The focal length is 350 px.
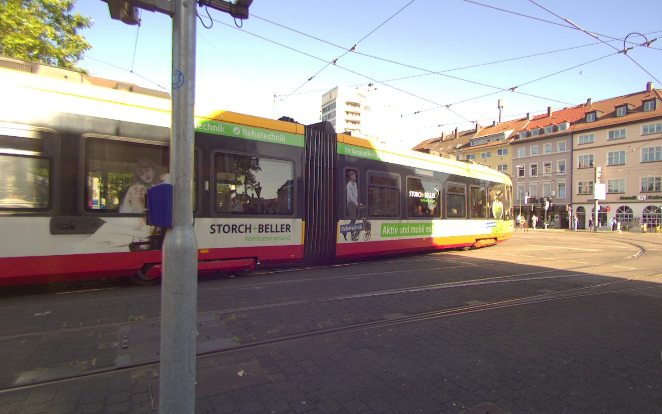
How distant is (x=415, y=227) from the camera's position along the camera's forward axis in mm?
10966

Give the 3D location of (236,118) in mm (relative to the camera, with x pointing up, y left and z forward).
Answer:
(1703, 1890, 7167)

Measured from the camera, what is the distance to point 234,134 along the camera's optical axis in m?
7.11

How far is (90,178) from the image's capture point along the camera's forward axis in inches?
221

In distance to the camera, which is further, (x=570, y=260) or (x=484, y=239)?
(x=484, y=239)

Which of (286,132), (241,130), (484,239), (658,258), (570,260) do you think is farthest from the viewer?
(484,239)

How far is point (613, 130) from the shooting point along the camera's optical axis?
49939mm

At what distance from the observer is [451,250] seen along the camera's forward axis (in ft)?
42.1

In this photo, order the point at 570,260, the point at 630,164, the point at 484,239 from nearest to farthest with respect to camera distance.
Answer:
the point at 570,260
the point at 484,239
the point at 630,164

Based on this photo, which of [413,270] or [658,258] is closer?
[413,270]

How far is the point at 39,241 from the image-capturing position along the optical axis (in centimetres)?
531

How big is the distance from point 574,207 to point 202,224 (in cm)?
6252

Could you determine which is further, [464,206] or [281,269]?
[464,206]

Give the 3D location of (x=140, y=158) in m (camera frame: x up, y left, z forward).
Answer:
(1.07, 4.41, 8.29)

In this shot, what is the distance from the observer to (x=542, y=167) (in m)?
58.5

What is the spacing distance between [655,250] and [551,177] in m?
49.3

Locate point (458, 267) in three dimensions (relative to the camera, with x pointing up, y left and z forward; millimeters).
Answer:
(-1436, -3173, 8789)

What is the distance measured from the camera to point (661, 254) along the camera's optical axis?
12422 millimetres

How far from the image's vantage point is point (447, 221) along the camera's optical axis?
12444mm

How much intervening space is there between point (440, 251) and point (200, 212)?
8579 millimetres

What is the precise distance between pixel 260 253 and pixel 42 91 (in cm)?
445

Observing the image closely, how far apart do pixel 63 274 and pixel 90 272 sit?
352mm

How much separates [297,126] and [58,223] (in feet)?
15.4
